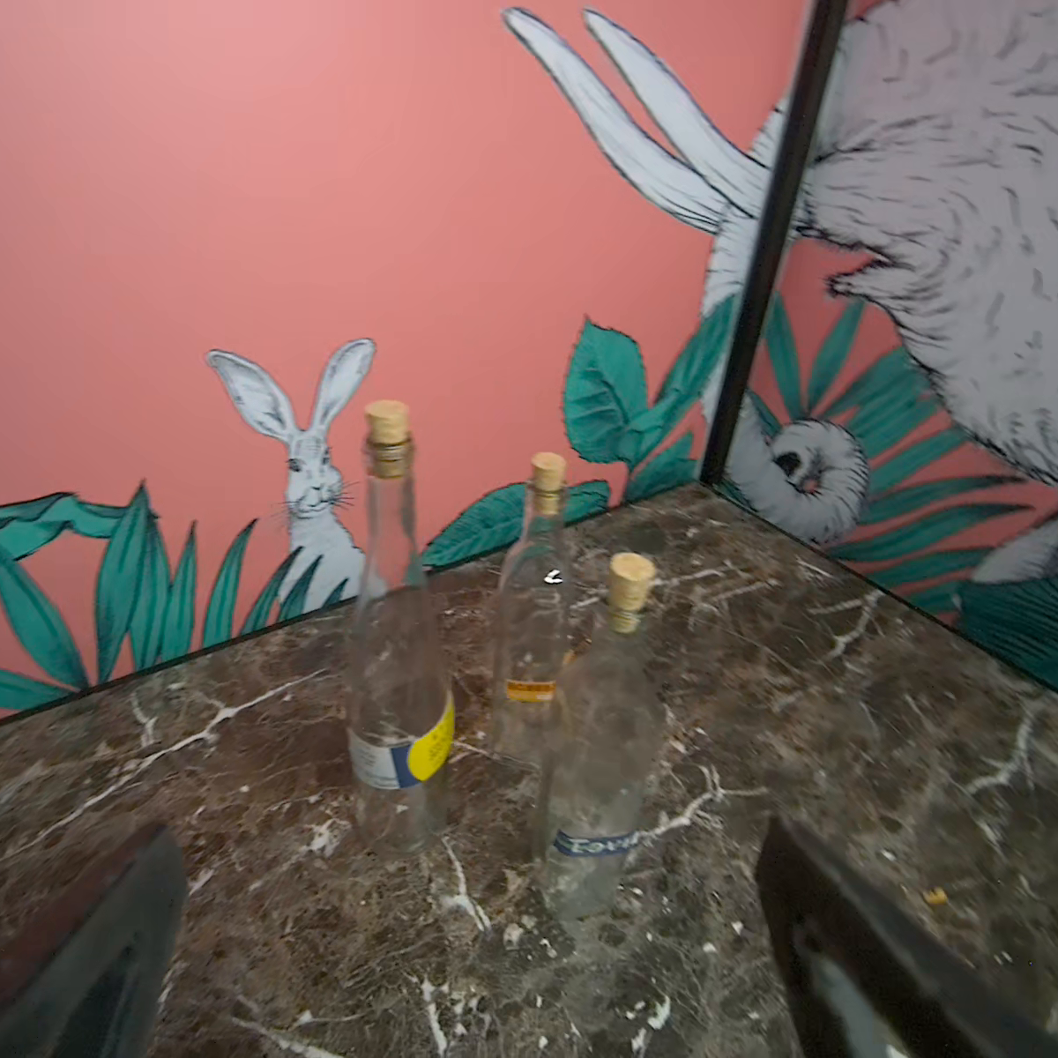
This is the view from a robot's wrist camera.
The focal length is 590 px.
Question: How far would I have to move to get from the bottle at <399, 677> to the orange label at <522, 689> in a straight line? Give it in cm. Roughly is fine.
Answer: 13cm

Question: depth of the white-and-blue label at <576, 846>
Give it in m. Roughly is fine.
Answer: 0.38m

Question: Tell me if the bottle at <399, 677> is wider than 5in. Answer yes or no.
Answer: no

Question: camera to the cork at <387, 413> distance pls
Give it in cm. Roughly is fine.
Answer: 31cm

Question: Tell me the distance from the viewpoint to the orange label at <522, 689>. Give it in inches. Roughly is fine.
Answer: 19in

